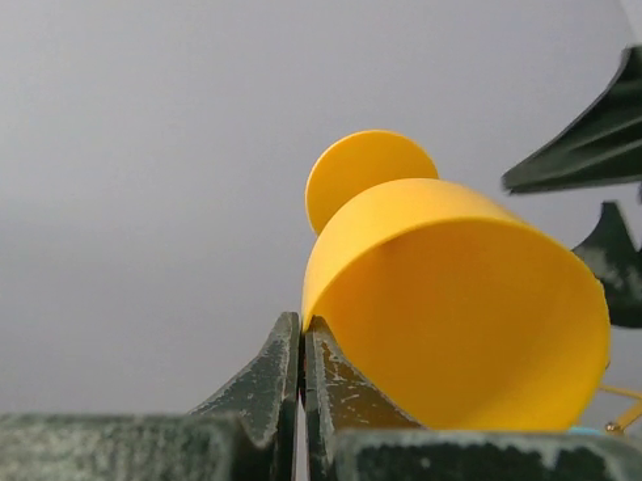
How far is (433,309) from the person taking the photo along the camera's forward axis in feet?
0.599

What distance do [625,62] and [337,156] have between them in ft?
0.534

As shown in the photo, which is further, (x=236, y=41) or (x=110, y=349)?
(x=236, y=41)

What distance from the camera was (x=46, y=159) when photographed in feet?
2.179

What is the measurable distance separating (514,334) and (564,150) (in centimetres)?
12.8

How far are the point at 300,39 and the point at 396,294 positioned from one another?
649 mm

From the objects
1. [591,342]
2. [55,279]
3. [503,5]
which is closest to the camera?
[591,342]

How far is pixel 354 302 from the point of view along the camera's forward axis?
0.592ft

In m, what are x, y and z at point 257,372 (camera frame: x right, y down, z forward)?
(-0.012, 0.026, 0.099)

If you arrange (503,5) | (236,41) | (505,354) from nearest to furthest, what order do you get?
(505,354)
(236,41)
(503,5)

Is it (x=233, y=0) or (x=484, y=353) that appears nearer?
(x=484, y=353)

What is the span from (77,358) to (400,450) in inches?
28.35

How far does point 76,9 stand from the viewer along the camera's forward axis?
67.6 cm

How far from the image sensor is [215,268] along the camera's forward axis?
2.338 feet

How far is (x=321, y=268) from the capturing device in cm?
14.4

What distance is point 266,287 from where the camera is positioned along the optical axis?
0.729 metres

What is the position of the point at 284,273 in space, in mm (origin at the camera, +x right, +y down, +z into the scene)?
(-52, 48, 737)

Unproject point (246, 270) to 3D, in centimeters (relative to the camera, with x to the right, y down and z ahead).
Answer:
(-10.5, 4.3, 72.3)

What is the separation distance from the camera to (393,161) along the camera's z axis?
0.898ft

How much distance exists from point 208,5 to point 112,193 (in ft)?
0.959

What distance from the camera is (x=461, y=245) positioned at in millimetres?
178

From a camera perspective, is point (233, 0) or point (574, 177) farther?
point (233, 0)

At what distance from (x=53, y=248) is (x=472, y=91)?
0.660 meters
